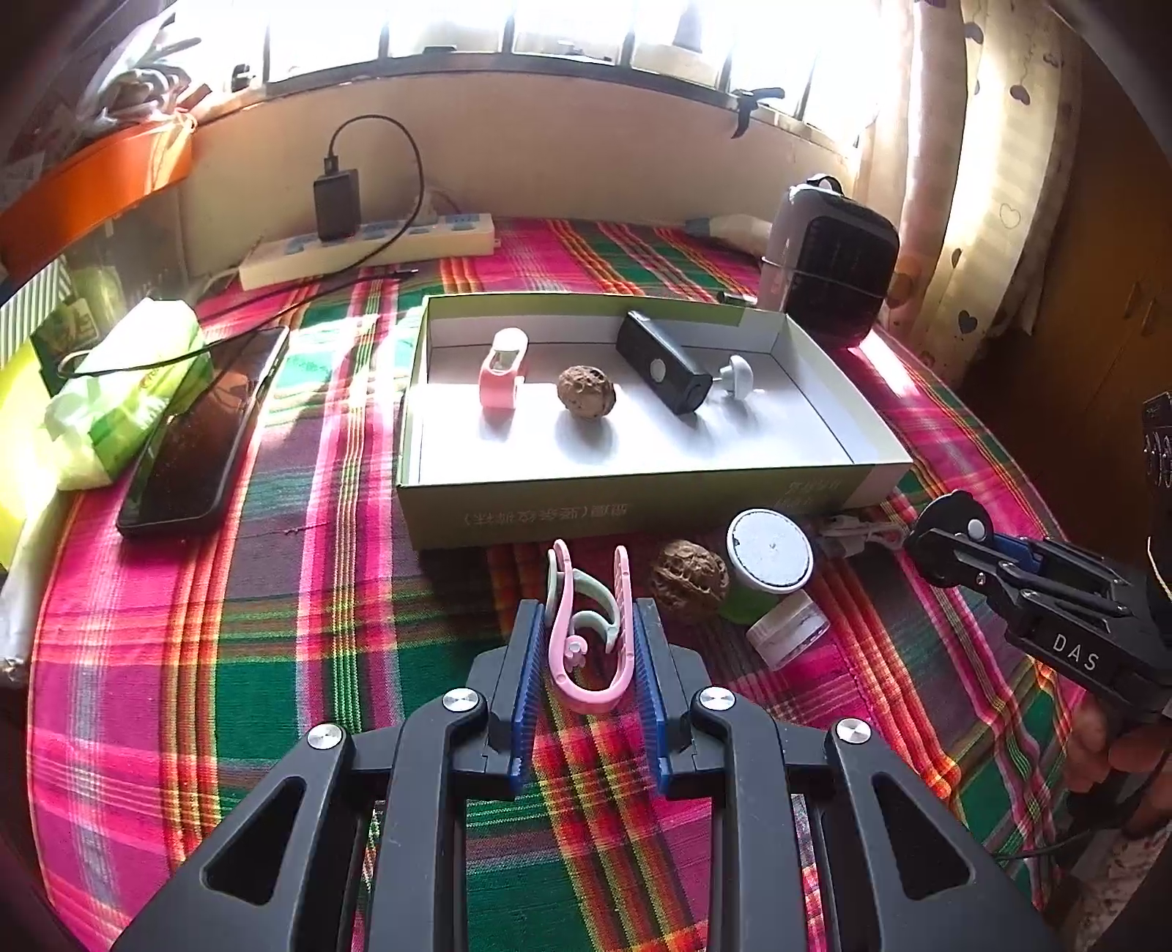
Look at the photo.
Operator: If air were blown at the white-lidded green jar from the photo's middle outward, which way would the white-lidded green jar be pushed, left or right?
A. right
B. left
Robot: A
Operator: To move the white-lidded green jar onto the spot of the wrinkled brown walnut by the shortest path, which way does it go in the image, right or left?
A. left
B. right
Robot: A
Operator: Which of the white-lidded green jar or the wrinkled brown walnut sits with a smaller gap to the image's upper border?
A. the white-lidded green jar
B. the wrinkled brown walnut
Robot: B
